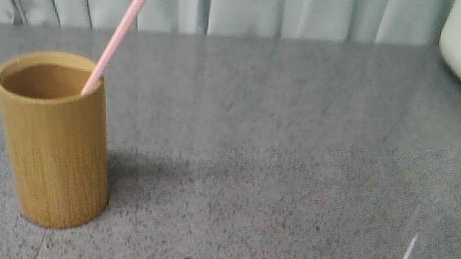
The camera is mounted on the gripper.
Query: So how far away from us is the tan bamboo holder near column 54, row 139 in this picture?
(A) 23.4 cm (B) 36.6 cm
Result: B
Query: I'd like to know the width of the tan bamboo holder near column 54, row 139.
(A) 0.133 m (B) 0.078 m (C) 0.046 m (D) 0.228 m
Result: B
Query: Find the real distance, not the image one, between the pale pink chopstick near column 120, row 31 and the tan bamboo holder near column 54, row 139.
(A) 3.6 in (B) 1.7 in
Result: A
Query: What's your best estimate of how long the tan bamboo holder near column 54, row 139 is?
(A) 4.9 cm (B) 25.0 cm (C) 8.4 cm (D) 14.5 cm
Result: D
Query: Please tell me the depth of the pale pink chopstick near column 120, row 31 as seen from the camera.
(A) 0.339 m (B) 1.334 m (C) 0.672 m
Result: A
